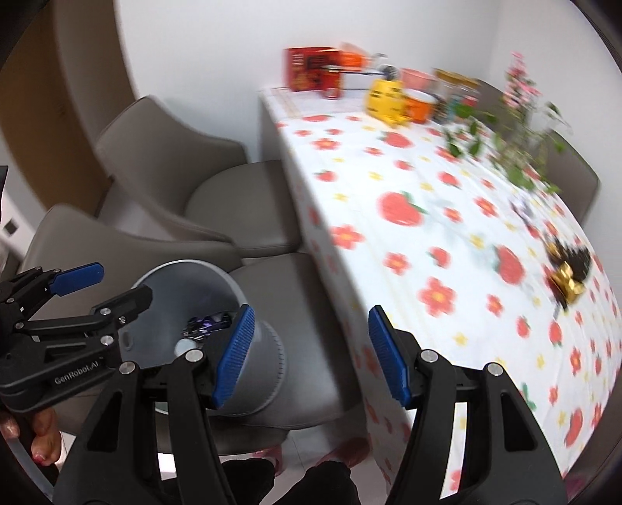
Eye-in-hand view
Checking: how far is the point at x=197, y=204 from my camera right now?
80.0 centimeters
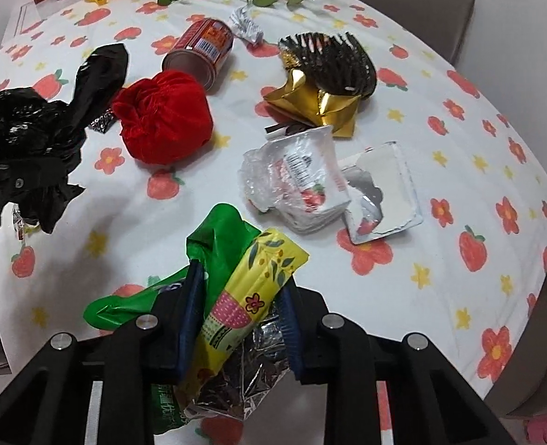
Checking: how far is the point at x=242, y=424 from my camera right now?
18.0 centimeters
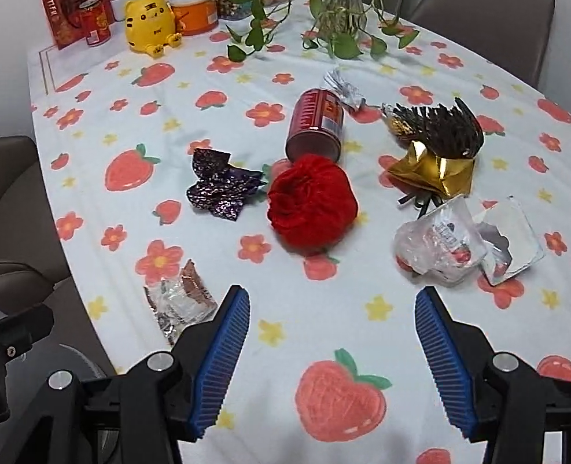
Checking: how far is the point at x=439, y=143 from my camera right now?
37.7 centimeters
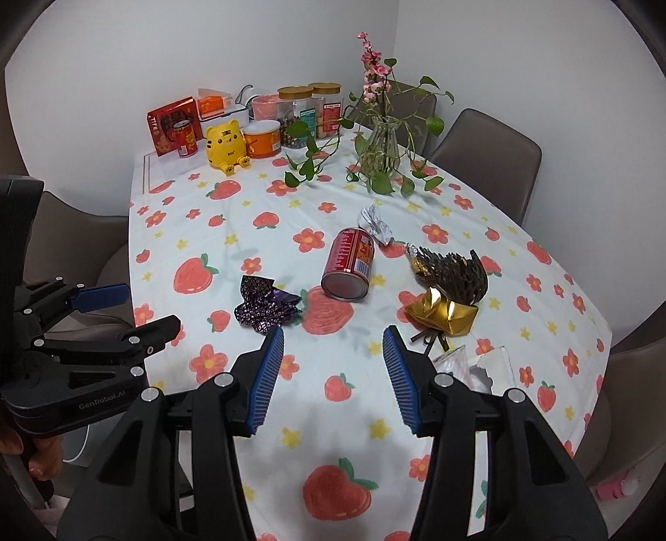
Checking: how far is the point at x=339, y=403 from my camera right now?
27.5 centimeters
